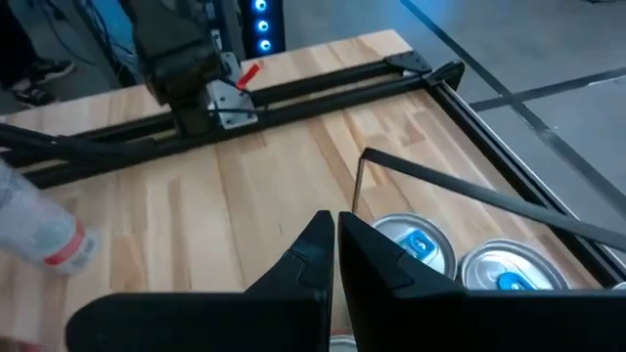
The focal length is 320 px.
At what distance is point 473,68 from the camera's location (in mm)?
1985

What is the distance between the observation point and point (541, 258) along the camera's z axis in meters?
0.165

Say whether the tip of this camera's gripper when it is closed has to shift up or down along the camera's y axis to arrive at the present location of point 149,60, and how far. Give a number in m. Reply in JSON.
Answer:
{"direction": "up", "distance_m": 0.144}

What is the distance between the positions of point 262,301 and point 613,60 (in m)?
2.797

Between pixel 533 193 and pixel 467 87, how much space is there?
171.3 cm

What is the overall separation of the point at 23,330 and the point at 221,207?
0.227 metres

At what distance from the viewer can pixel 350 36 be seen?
2.257 meters

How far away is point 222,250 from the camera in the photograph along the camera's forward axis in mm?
365

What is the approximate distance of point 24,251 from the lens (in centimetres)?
30.0

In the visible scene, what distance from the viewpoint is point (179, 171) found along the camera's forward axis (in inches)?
17.25

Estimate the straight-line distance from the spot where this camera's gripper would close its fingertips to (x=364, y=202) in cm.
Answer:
29.4

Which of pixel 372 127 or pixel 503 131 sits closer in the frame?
pixel 372 127

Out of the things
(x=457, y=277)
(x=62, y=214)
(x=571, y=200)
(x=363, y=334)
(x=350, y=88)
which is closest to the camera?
(x=363, y=334)

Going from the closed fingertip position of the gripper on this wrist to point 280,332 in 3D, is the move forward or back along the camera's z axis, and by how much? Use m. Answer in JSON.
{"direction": "back", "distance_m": 0.074}

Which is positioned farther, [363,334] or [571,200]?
[571,200]

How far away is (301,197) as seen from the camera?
40.6cm

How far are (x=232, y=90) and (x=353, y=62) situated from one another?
0.228 metres

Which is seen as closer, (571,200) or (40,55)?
(571,200)

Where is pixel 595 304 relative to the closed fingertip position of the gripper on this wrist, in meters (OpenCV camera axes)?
(0.021, -0.004, -0.075)

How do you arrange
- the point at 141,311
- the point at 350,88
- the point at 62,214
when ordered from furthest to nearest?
the point at 350,88, the point at 62,214, the point at 141,311

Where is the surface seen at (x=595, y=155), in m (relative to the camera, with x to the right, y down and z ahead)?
(1.375, -0.084, 1.516)

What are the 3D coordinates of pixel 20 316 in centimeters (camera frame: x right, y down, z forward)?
(-30.1, 14.9, 32.7)

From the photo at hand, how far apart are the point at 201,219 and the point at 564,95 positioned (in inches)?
85.64

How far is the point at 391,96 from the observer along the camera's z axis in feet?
1.695

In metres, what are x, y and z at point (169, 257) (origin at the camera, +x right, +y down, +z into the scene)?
(-0.161, 0.096, 0.362)

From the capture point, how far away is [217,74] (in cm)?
40.2

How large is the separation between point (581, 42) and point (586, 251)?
8.220 ft
